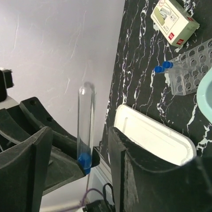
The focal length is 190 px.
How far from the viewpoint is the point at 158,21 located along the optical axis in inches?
17.71

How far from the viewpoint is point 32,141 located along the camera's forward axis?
104 mm

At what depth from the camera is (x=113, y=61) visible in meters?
0.713

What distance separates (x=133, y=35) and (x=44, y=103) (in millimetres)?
372

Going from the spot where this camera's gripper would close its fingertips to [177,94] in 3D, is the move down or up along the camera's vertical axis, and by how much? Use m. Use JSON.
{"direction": "up", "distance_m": 0.042}

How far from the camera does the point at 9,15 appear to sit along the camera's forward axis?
53.8cm

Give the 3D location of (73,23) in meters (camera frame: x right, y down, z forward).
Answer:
(-0.108, -0.273, 0.628)

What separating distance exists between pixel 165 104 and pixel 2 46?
0.494 metres

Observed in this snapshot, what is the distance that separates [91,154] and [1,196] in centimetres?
9.7

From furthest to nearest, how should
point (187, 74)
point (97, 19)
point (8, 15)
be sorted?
point (97, 19), point (8, 15), point (187, 74)

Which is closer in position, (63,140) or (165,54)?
(63,140)

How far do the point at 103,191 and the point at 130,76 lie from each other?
1.443 feet

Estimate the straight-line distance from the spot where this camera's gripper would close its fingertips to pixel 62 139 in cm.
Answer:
4.2

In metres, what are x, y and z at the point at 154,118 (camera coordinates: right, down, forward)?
(0.124, 0.032, 0.504)

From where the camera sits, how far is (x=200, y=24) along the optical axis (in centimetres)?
39.7

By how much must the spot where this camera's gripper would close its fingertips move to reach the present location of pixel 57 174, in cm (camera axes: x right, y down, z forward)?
(-2.3, 4.4, 2.4)

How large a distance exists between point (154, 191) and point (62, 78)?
0.650 metres

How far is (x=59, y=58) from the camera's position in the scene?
643mm

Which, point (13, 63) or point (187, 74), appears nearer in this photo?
point (187, 74)

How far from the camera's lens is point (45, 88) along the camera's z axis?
25.70 inches

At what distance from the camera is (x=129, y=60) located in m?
0.606

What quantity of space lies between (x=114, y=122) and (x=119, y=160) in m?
0.550

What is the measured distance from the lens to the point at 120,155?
9.1 centimetres

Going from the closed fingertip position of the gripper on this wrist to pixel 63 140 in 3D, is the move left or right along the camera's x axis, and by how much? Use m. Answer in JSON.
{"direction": "left", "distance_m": 0.020}

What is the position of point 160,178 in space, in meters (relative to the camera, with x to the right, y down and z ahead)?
(0.013, 0.017, 0.046)

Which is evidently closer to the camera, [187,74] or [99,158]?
[99,158]

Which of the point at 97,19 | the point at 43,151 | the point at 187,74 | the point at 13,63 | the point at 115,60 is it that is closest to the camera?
the point at 43,151
